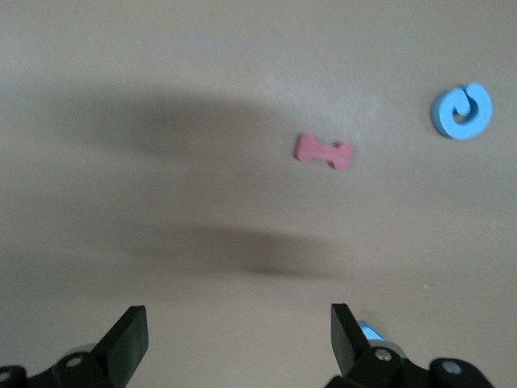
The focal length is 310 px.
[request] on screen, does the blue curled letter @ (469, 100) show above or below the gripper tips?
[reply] Above
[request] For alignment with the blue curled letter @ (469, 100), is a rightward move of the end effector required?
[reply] Yes
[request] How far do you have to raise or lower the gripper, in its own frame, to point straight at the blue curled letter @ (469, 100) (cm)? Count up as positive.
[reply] 11.4
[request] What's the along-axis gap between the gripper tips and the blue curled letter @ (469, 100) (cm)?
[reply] 3.7
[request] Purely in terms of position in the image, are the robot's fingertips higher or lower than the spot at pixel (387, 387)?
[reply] Higher
